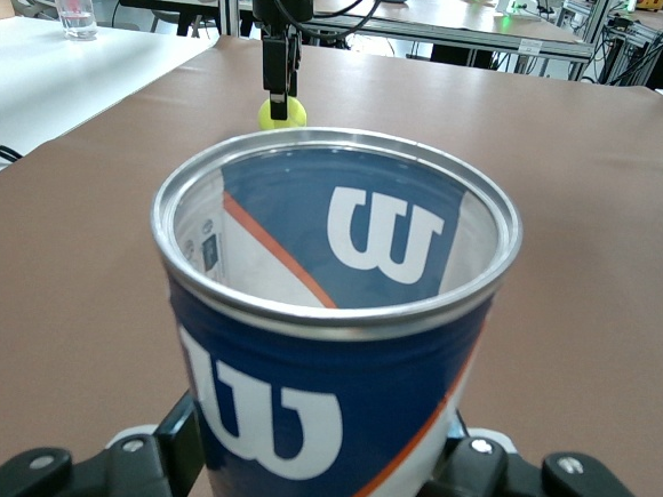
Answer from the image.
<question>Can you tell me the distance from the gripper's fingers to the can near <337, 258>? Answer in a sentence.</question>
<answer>From the fingertips, the distance to the can near <337, 258> comes to 6.1 cm.</answer>
